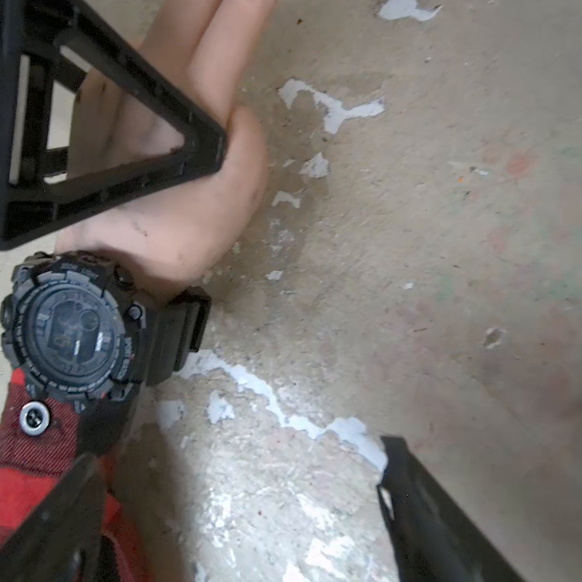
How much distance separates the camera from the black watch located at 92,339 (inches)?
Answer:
Measured from the camera, the black watch located at 92,339 is 5.9 in away.
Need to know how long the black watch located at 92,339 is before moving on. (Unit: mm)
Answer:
Measured end to end, the black watch located at 92,339 is approximately 71 mm.
